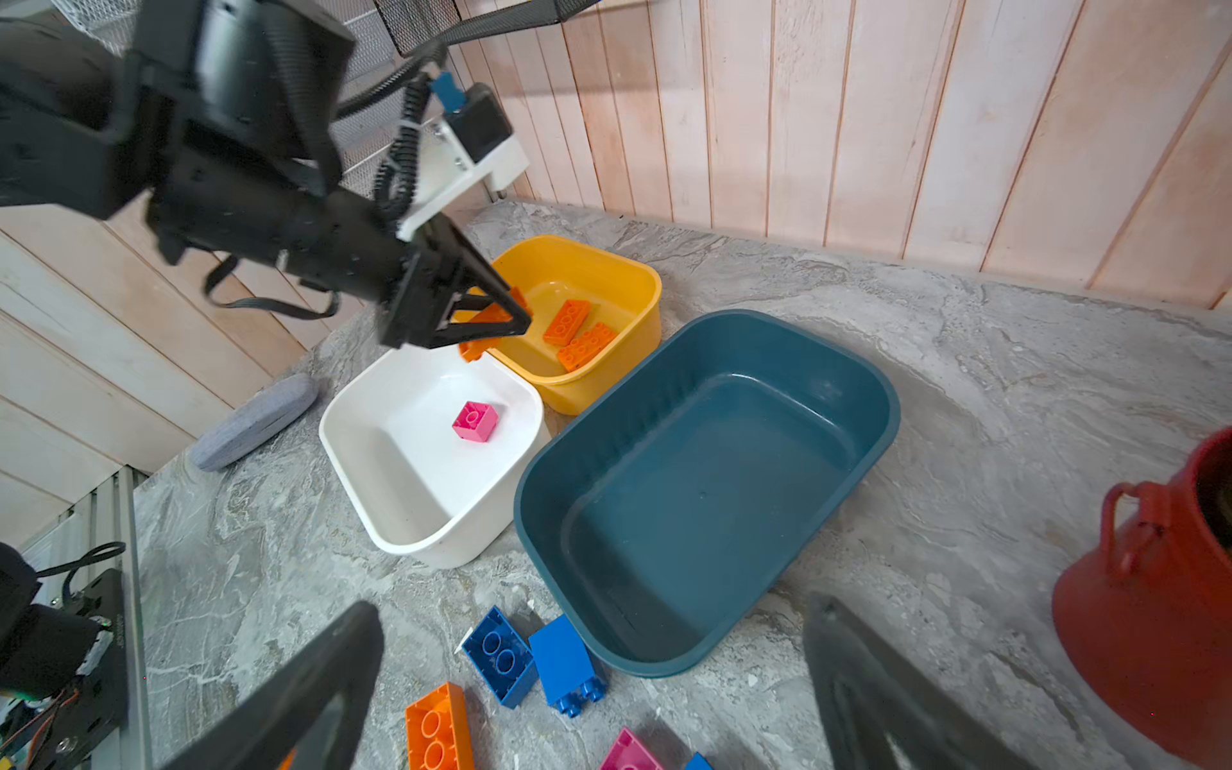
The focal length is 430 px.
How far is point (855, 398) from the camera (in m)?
0.30
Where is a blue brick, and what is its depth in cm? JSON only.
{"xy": [498, 650], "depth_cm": 28.5}
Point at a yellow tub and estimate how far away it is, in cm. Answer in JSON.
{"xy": [558, 268], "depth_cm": 55.4}
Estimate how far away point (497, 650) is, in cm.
28.5
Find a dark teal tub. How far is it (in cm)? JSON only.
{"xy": [677, 495], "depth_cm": 33.3}
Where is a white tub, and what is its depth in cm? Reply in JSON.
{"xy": [430, 485], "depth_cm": 42.2}
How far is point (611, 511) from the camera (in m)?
0.34
